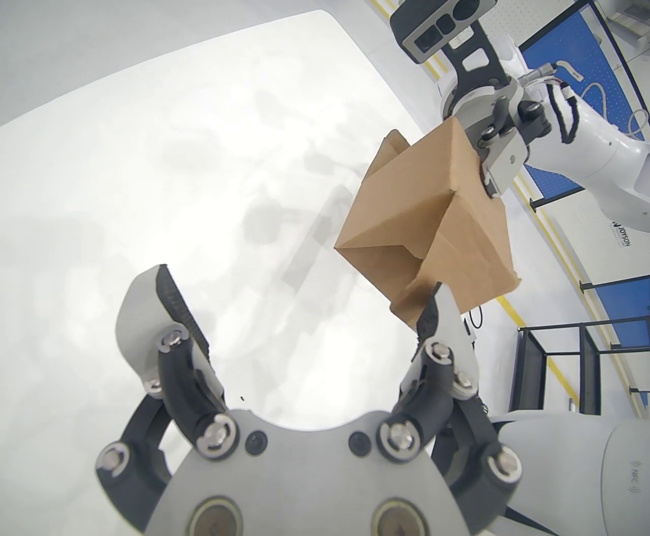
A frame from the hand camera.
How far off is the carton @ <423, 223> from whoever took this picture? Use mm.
133 millimetres
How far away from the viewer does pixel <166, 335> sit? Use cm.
7.5 centimetres
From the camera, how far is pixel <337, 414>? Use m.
0.267 metres
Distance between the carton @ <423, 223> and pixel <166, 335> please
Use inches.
5.1 inches
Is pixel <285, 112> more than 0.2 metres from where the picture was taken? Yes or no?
yes
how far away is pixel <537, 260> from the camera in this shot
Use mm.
2370 millimetres
